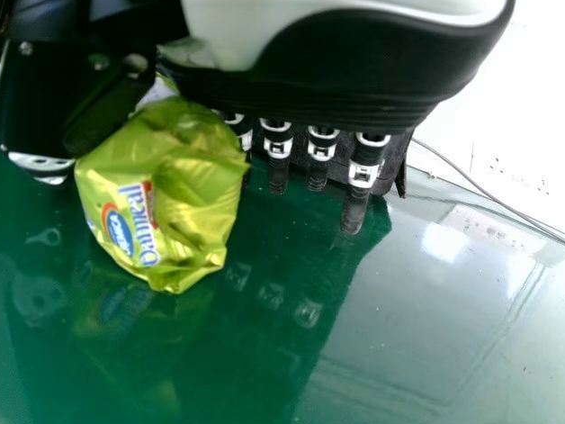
Point (298, 195) appears at a camera distance of 20 centimetres.
Looking through the camera, point (255, 241) is about 13 centimetres away.
Looking through the camera, point (556, 193) is about 53 centimetres away.
From the lens, point (479, 275) is about 17 centimetres away.
The depth gap between point (353, 330) and the farther point (520, 203) is 46 centimetres.
Point (413, 239) sits 20 centimetres from the camera.
